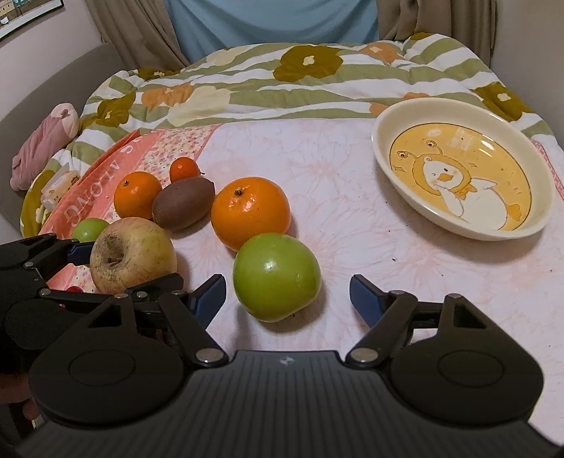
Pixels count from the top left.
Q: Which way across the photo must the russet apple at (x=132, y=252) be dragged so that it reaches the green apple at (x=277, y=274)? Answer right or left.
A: right
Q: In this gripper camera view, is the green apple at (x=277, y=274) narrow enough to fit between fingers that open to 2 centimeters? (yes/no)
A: no
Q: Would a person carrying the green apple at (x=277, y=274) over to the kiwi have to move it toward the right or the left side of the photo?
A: left
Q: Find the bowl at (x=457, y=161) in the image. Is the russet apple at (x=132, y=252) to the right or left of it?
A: left
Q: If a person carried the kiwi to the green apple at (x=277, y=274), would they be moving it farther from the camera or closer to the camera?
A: closer
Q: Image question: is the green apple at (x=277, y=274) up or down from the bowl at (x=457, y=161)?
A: down
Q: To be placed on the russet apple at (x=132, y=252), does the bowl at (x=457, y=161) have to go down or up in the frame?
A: down
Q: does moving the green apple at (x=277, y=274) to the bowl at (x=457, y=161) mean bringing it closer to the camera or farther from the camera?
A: farther
